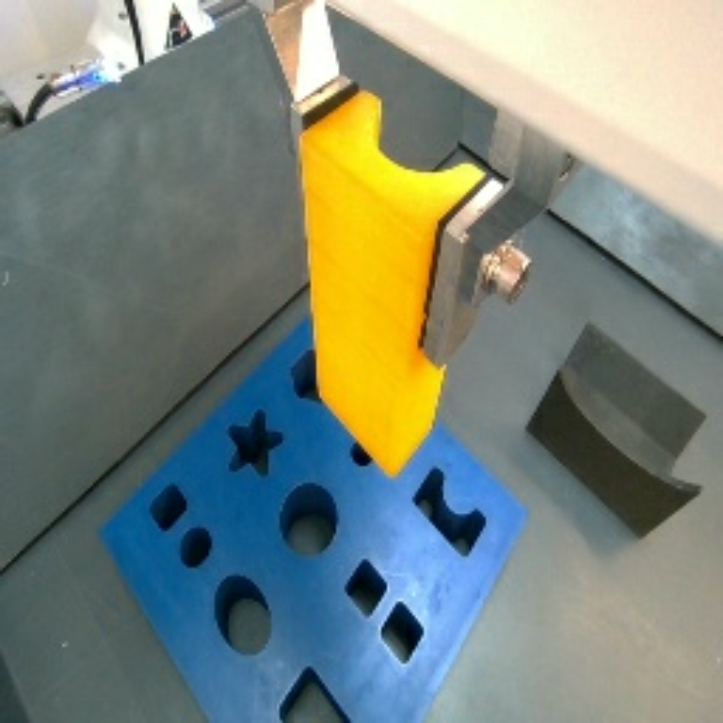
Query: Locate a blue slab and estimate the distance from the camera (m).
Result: (467, 566), 0.320 m
